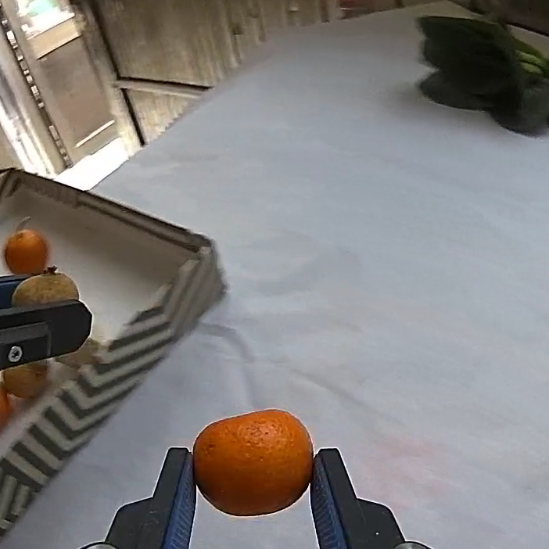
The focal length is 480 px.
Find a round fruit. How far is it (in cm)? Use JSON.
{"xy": [250, 462], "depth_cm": 11.1}
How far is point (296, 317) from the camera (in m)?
0.243
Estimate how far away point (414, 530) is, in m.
0.172
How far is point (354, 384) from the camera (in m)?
0.215
